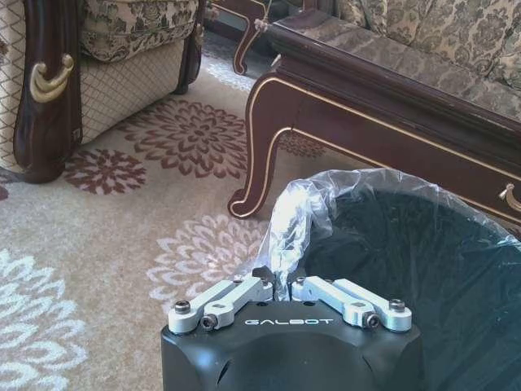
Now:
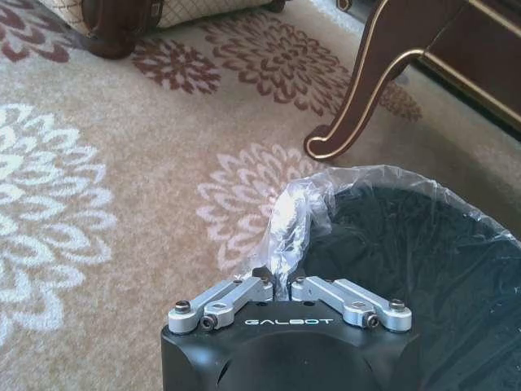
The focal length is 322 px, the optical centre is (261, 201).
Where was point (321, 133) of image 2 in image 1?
[238, 197]
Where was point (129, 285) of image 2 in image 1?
[106, 374]
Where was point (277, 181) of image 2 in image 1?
[212, 247]
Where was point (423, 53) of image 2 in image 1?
[292, 129]
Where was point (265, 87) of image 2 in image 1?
[186, 167]
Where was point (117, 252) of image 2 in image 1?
[91, 350]
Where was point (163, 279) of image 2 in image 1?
[134, 360]
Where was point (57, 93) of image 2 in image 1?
[5, 229]
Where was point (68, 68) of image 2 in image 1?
[10, 203]
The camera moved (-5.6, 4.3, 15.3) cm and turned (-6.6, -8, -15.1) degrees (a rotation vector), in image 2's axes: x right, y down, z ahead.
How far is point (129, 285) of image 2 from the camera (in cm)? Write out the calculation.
Match in image 1: (106, 374)
Lens distortion: small
With the camera's turn undone = (106, 374) rotated by (6.6, 8, 15.1) degrees = (133, 285)
Shift in x = 133 - 129 = 4 px, too small to triangulate
Depth by eye ≈ 42.2 cm
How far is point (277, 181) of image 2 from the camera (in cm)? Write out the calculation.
Match in image 1: (212, 247)
Lens distortion: small
With the camera's turn undone = (212, 247) rotated by (6.6, 8, 15.1) degrees = (252, 201)
Shift in x = 252 - 277 = -25 px
Pixels from centre = 252 - 261 = -9 px
Depth = (focal length × move right - pixels from centre × move ahead) / shift = (322 × (-5.6) - (-9) × 15.3) / (-25) = (-1803.2 - (-137.7)) / (-25) = -1665.5 / (-25) = 66.6 cm
